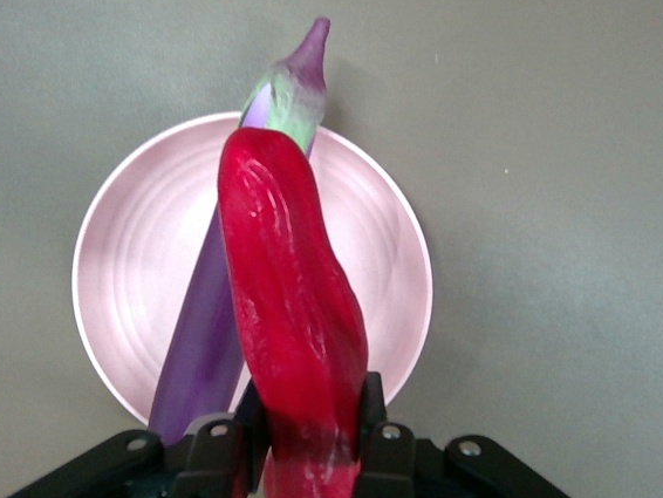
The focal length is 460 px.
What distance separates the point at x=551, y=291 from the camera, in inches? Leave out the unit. 11.0
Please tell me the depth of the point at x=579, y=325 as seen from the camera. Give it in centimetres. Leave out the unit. 28.3
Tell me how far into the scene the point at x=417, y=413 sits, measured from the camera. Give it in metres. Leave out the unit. 0.292
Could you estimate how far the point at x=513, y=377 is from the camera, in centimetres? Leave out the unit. 28.8
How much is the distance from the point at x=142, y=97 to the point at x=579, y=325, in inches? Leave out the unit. 11.8
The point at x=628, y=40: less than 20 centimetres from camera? no
